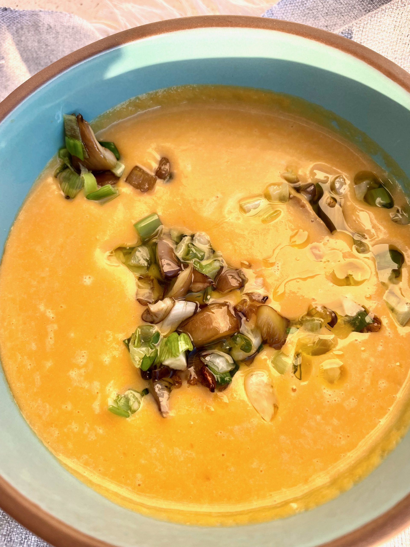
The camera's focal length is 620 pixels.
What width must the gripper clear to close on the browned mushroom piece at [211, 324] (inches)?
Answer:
0.5 inches
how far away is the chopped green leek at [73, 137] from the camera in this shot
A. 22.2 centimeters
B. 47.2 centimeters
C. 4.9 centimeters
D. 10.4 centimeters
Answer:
A
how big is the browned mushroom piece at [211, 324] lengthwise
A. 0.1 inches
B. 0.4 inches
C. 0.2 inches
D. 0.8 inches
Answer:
D
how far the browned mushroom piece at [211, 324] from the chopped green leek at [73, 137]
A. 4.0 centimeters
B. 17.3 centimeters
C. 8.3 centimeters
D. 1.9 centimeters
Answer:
C
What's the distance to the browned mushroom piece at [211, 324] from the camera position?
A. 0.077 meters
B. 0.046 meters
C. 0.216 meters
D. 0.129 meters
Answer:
C
